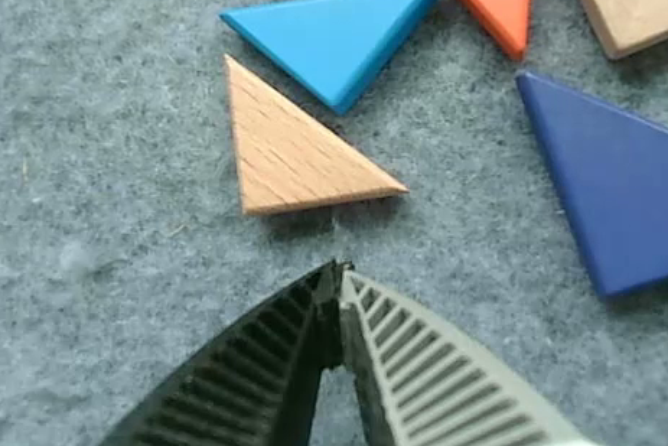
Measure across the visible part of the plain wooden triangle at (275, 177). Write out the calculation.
Physical size ≈ 2.3 cm
Edges: (250, 213), (317, 121)
Apparent size = √((317 − 250)² + (213 − 121)²) = 114 px
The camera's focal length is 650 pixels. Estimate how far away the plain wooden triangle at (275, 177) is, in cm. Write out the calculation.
Distance = focal length × physical size ÷ apparent size = 650 × 2.3 ÷ 114 = 13.1 cm
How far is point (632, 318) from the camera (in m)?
0.13
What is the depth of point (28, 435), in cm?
14.7
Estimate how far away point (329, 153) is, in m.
0.13
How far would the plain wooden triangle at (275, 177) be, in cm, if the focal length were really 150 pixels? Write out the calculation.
Distance = focal length × physical size ÷ apparent size = 150 × 2.3 ÷ 114 = 3.0 cm
